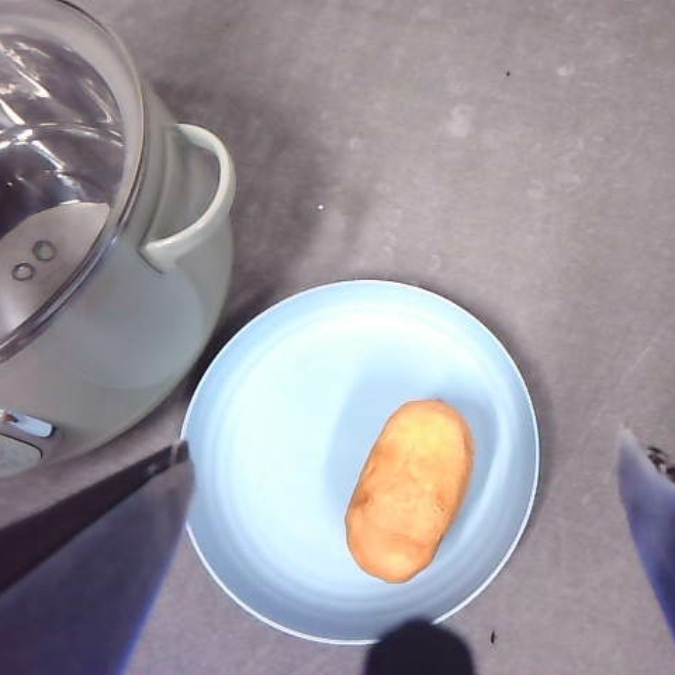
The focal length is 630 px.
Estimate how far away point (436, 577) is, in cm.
34.2
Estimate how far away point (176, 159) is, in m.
0.31
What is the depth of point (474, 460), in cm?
36.4
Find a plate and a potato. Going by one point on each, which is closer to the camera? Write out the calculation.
Plate: at (290, 408), depth ≈ 38.2 cm
Potato: at (415, 477), depth ≈ 31.0 cm
Compare the depths: 31.0 < 38.2
Closer: potato
